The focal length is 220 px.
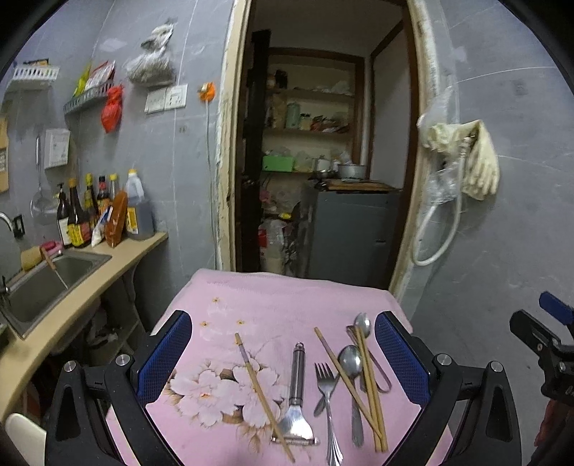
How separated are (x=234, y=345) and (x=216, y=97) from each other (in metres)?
0.706

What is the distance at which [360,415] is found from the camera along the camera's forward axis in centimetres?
22.2

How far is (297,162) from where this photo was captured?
185.3cm

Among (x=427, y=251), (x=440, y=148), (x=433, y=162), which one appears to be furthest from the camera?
(x=427, y=251)

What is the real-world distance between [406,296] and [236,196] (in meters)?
0.812

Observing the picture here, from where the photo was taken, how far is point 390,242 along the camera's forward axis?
3.751 feet

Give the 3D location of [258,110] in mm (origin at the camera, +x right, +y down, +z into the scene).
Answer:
(-181, -1003, 1355)

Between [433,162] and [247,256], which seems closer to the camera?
[433,162]

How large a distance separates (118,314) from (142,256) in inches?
16.25

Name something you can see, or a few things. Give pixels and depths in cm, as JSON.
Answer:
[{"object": "lone chopstick", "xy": [258, 391], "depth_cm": 25.7}, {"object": "peeler", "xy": [296, 398], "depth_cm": 24.9}, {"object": "fork", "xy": [327, 402], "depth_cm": 24.6}, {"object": "cloth-covered bench", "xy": [287, 298], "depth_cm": 45.3}, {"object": "spoon", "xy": [351, 362], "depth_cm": 29.5}, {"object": "sink counter", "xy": [108, 272], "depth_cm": 46.7}]

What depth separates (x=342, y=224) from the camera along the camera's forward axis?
109.2cm

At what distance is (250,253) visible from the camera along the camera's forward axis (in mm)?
1649

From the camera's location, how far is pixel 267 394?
25.6cm

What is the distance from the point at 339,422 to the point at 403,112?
1443 millimetres

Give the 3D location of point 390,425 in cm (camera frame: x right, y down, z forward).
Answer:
(14.3, 23.5, 19.9)

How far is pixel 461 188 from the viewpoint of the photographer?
0.487 meters

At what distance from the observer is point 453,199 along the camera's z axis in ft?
1.823

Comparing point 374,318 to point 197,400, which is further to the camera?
point 374,318
